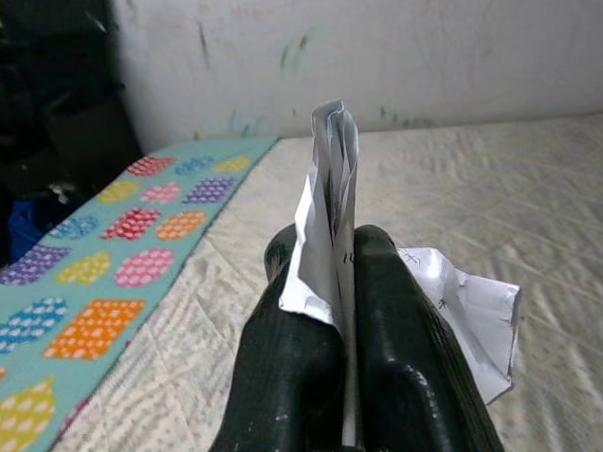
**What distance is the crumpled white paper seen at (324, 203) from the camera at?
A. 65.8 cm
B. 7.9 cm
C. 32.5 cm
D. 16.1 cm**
B

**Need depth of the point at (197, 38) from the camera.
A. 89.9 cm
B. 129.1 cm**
B

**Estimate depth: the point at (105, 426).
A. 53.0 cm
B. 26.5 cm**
A

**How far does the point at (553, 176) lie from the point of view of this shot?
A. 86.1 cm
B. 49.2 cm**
A

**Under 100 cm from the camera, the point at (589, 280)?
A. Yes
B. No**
A

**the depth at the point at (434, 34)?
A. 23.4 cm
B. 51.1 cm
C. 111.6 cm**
C

